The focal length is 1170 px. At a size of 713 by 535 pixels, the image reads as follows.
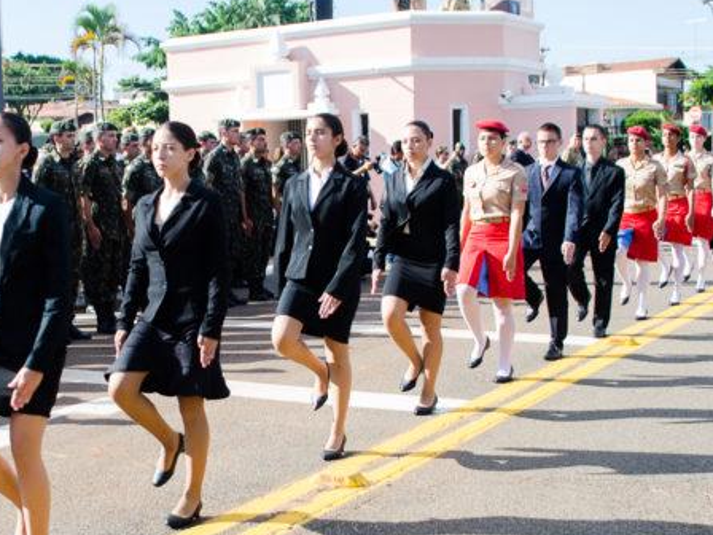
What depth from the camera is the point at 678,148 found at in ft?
48.9

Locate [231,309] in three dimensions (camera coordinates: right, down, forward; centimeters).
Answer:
(-153, 52, 1424)

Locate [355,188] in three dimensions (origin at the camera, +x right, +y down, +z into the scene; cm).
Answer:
(-1, -46, 694)

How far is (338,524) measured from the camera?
5.54 metres

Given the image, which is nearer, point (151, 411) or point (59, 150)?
point (151, 411)

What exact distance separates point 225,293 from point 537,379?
14.8ft

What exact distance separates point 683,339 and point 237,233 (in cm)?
589

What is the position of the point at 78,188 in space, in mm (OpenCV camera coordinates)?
(-3063, -877, 12674)

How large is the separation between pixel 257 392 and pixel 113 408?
3.82 feet

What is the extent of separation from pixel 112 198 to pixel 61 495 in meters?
7.56

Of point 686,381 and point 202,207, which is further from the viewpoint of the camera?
point 686,381

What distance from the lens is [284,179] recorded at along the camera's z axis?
634 inches

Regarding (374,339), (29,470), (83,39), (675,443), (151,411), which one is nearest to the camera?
(29,470)

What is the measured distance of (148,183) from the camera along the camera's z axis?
13.0 m

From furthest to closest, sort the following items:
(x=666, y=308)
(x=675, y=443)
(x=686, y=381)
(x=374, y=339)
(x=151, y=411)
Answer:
1. (x=666, y=308)
2. (x=374, y=339)
3. (x=686, y=381)
4. (x=675, y=443)
5. (x=151, y=411)

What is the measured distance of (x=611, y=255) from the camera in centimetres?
1177

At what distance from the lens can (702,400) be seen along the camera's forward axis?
8.75m

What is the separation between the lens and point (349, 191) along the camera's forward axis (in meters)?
6.91

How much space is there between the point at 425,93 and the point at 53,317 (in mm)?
29573

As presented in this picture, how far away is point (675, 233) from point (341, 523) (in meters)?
9.91

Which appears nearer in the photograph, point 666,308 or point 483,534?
point 483,534

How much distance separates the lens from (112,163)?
1315 centimetres

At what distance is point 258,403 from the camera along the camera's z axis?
840 cm
